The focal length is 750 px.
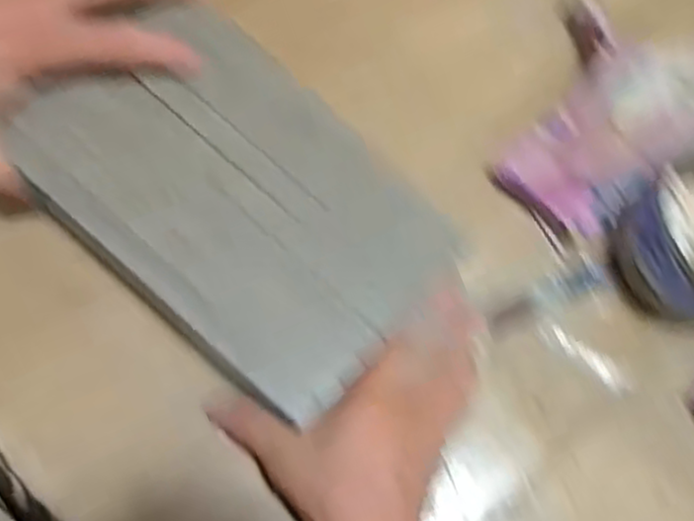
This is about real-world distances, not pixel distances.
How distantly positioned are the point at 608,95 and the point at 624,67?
0.024m

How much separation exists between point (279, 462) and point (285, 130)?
18.0 cm

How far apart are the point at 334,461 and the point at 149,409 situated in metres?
0.124

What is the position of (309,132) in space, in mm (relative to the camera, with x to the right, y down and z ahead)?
(-19, -70, 431)

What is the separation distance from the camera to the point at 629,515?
1.317 feet

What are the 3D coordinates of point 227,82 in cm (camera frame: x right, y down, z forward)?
(-6.3, -9.5, 42.6)

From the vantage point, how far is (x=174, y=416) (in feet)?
1.389

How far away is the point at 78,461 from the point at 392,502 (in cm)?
18.4

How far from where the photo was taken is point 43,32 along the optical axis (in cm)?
39.8

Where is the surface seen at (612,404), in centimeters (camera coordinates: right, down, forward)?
(15.8, 8.6, 43.2)

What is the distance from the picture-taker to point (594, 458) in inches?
16.45

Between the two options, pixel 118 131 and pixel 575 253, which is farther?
pixel 575 253

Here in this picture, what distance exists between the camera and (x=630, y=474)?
413mm

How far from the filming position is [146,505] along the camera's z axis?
41.0 cm

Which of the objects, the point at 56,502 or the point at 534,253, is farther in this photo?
the point at 534,253

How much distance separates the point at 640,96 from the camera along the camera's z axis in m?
0.486

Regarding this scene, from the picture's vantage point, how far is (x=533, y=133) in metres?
0.465

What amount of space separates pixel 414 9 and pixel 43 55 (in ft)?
0.797

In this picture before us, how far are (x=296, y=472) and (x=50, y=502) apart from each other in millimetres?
145

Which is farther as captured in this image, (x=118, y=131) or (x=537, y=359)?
(x=537, y=359)

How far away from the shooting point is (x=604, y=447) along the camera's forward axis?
42.1cm
